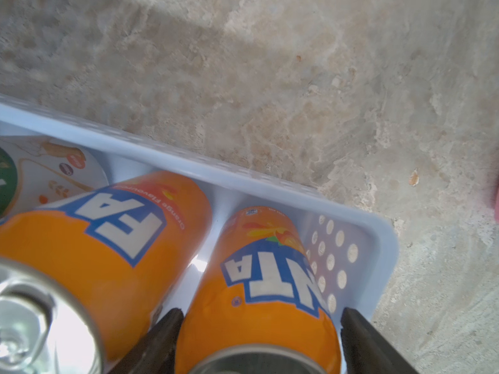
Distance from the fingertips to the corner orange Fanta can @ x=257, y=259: 2.6 cm.
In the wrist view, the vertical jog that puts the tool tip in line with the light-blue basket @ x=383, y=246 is 3.0 cm up.
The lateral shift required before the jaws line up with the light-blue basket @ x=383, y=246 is 5.1 cm to the right.
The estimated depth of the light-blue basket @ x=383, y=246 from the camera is 9.0 cm.
